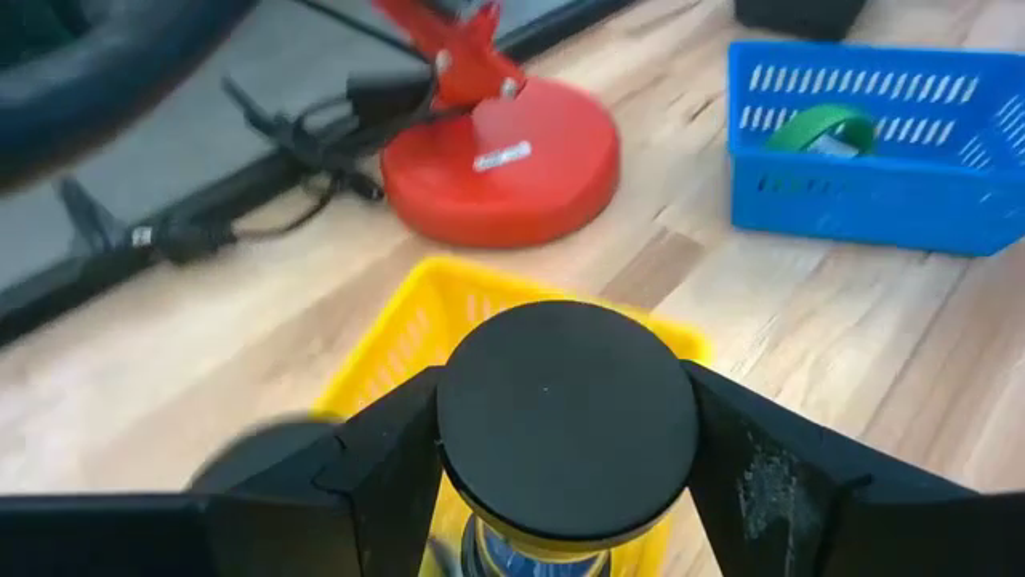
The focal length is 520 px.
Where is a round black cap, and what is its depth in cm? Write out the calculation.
Location: (465, 441)
Edges: (439, 429), (697, 429)
Size in pixels = 697 - 439 = 258 px
Physical size ~ 4.3 cm
Distance from the camera = focal length * physical size / size in pixels = 520 * 4.3 / 258 = 8.7 cm
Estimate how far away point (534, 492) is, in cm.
7.9
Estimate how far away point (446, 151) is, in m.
0.301
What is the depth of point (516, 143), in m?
0.302
